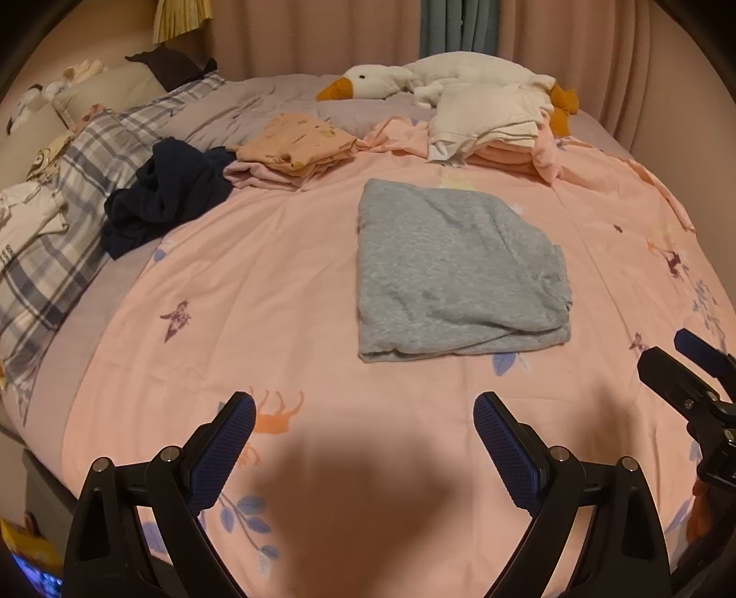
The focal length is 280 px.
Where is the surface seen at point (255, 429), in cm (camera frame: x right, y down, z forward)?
(-9.6, 9.8, 21.6)

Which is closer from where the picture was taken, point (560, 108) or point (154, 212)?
point (154, 212)

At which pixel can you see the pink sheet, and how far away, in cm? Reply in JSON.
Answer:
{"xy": [285, 285], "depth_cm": 31.4}

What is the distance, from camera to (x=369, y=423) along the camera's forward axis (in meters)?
0.22

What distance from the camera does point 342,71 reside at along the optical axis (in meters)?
0.93

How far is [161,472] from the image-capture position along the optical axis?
0.06 metres

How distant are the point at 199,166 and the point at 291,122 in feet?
0.72

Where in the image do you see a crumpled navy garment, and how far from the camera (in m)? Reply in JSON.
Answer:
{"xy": [166, 193], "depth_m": 0.340}

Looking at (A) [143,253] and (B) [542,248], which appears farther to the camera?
(A) [143,253]

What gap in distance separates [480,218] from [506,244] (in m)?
0.04

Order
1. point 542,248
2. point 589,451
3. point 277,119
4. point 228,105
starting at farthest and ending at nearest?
point 228,105
point 277,119
point 542,248
point 589,451

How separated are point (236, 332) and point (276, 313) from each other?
49mm

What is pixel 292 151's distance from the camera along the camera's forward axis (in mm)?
412

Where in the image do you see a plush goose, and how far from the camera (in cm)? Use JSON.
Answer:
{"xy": [442, 76], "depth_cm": 60.5}

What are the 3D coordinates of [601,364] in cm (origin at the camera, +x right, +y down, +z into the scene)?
(26.3, 5.5, 23.4)

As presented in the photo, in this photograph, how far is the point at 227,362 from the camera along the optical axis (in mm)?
255

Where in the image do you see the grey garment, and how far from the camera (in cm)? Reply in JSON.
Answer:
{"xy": [456, 272], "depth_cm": 27.7}

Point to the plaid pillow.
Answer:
(55,258)

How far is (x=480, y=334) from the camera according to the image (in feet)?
0.79

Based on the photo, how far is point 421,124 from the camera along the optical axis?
0.52 metres

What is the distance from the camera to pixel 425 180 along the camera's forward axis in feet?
1.48

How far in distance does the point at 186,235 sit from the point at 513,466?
49.4cm
